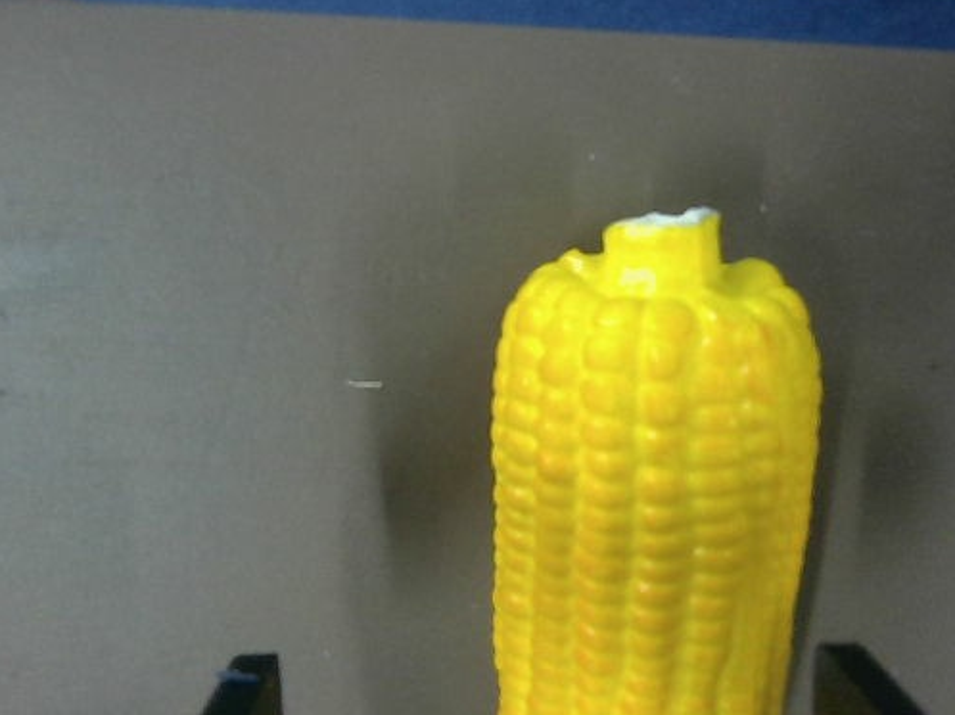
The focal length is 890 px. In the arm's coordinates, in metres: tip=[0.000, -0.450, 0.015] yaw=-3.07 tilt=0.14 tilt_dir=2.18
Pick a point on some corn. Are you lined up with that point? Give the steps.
Corn: pixel (656, 380)
Spot straight below the gripper: (542, 670)
Error right in the image: about 0.013 m
Error up in the image: about 0.060 m
Image right, in the arm's axes = (cos(yaw), sin(yaw)) = (cos(-3.07), sin(-3.07)) = (-0.997, -0.072)
Image up, in the arm's axes = (-sin(yaw), cos(yaw)) = (0.072, -0.997)
Move = error right * image right + error up * image up = 0.013 * (-0.997, -0.072) + 0.060 * (0.072, -0.997) = (-0.009, -0.061) m
Goal = tip + move = (0.000, -0.450) + (-0.009, -0.061) = (-0.009, -0.511) m
Length of the move = sqrt((-0.009)^2 + (-0.061)^2) = 0.062 m
Lined up (within 0.02 m)? 0.062 >= 0.02, so no
